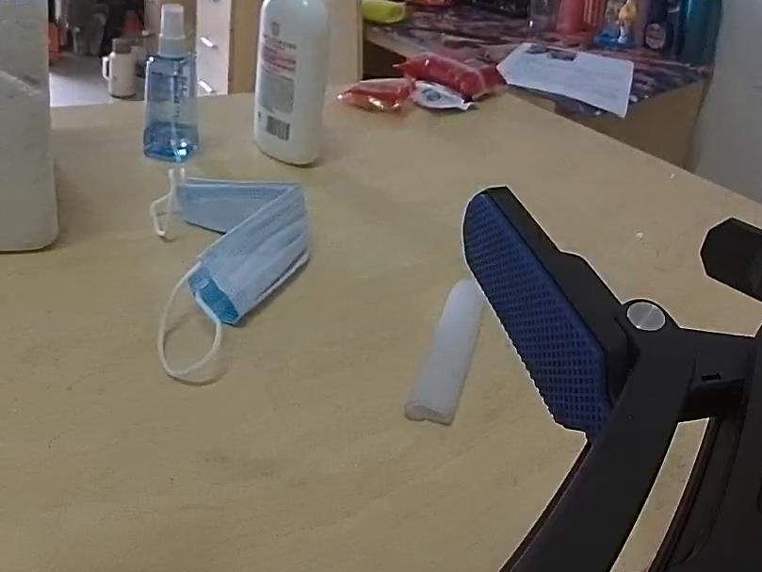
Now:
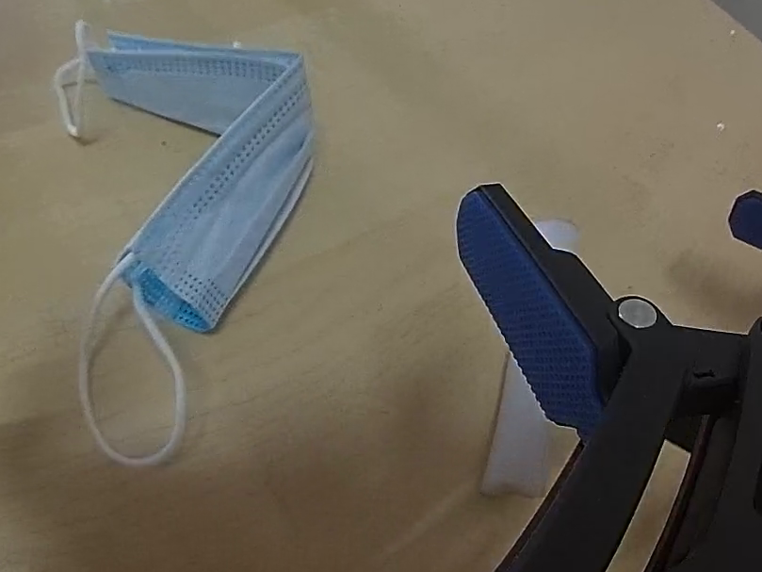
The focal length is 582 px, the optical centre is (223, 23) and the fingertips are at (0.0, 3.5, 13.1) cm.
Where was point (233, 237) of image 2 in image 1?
[255, 270]
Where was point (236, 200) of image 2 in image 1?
[259, 253]
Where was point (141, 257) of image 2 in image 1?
[199, 267]
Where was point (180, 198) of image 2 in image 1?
[224, 243]
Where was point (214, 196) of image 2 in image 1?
[245, 247]
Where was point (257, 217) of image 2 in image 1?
[271, 264]
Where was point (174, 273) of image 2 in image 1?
[218, 278]
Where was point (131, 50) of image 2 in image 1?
[201, 185]
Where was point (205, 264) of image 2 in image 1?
[237, 279]
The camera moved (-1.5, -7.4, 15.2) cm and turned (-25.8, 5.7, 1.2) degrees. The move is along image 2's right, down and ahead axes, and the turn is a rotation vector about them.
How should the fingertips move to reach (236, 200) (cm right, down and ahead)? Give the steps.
In image 1: (259, 253)
Lens distortion: too large to triangulate
Depth ≈ 18.0 cm
Right of the camera ≈ 0.4 cm
Down from the camera ≈ 5.7 cm
Offset = (right, down, depth) - fingertips = (0.4, 5.7, 18.0) - (0.0, 3.5, 13.1) = (0.4, 2.2, 4.9) cm
Between the fingers? no
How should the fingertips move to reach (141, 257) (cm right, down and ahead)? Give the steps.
In image 1: (199, 267)
Lens distortion: large, but it has little effect on this depth
Corrected for the turn = (199, 267) rotated by (25.8, -5.7, -1.2) degrees = (146, -6)
Disparity in y = -6 - 257 = -263 px
Pixels from centre = -6 - 23 = -29 px
Depth = (focal length × move down - pixels from centre × move ahead) / disparity = (582 × (-7.4) - (-29) × 15.2) / (-263) = (-4306.8 - (-440.8)) / (-263) = -3866 / (-263) = 14.7 cm
Right of the camera ≈ -2.2 cm
Down from the camera ≈ 6.3 cm
Offset = (right, down, depth) - fingertips = (-2.2, 6.3, 14.7) - (0.0, 3.5, 13.1) = (-2.2, 2.8, 1.6) cm
Between the fingers? no
